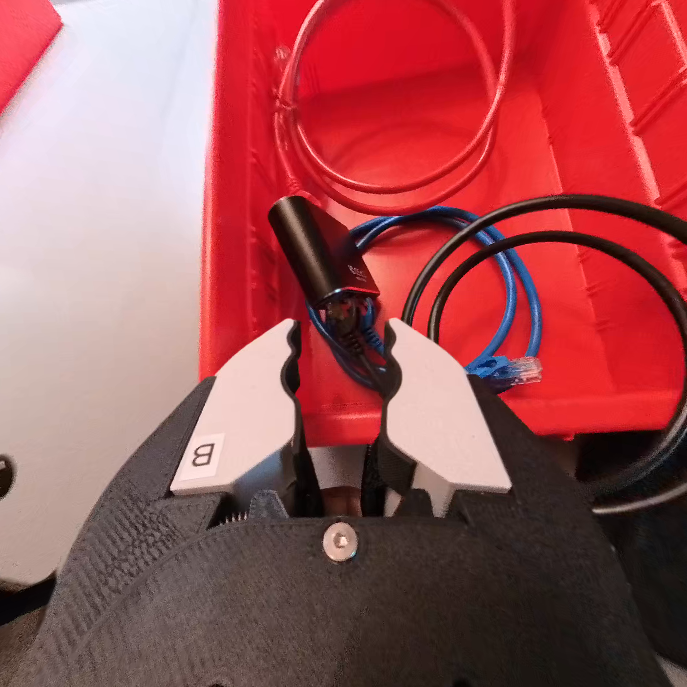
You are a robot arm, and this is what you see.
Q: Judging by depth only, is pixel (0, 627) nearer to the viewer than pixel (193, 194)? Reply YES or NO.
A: NO
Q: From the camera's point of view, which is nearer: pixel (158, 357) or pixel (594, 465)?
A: The nearer one is pixel (594, 465).
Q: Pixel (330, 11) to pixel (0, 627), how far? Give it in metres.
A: Close to 0.833 metres.
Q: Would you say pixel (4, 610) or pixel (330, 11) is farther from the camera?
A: Pixel (4, 610) is farther.
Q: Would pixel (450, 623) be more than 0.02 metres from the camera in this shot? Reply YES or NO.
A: YES
